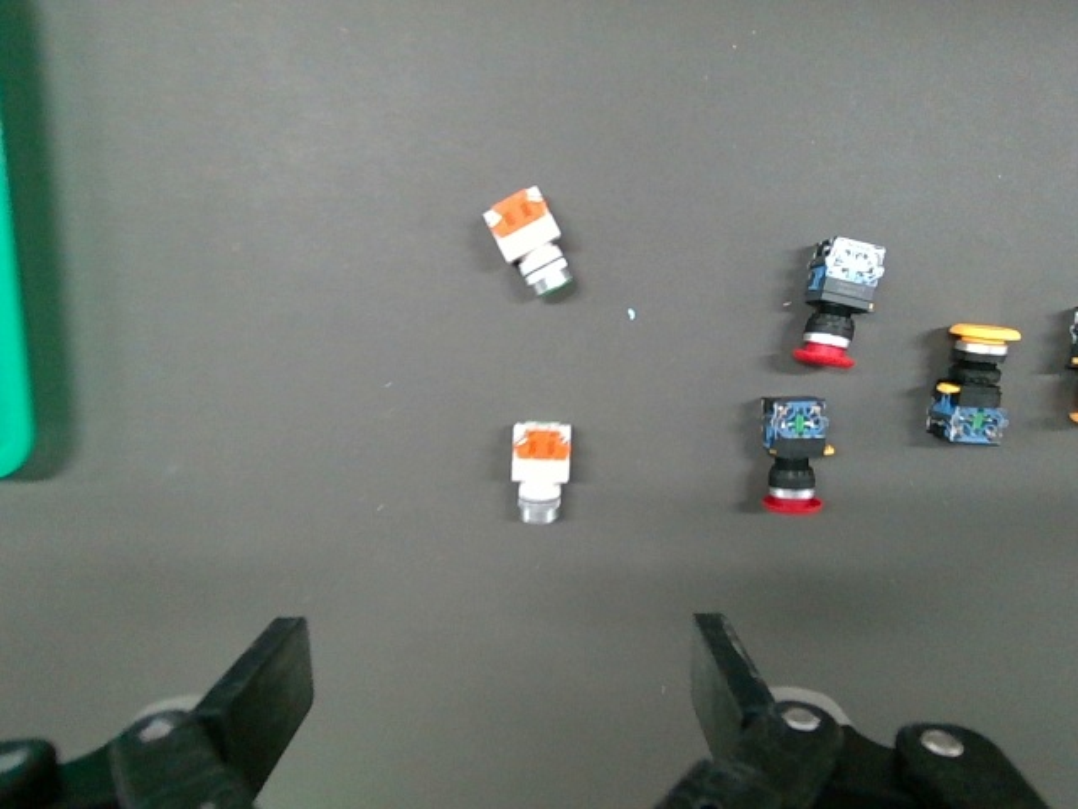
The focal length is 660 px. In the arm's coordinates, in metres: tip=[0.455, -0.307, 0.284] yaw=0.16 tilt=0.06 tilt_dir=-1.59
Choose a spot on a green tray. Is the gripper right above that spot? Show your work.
Green tray: at (17, 413)
Going straight down, the gripper lands at: (532, 452)
Gap right in the picture ≈ -0.329 m
Gap up in the picture ≈ 0.030 m
Picture right, in the arm's axes = (cos(yaw), sin(yaw)) = (cos(0.16), sin(0.16)) = (0.987, 0.159)
Picture up, in the arm's axes = (-sin(yaw), cos(yaw)) = (-0.159, 0.987)
Move = gap right * picture right + gap up * picture up = -0.329 * (0.987, 0.159) + 0.030 * (-0.159, 0.987) = (-0.329, -0.023) m
New position = tip + move = (0.455, -0.307) + (-0.329, -0.023) = (0.126, -0.330) m
Distance to move = sqrt((-0.329)^2 + (-0.023)^2) = 0.330 m
Lined up (within 0.02 m)? 0.330 >= 0.02, so no
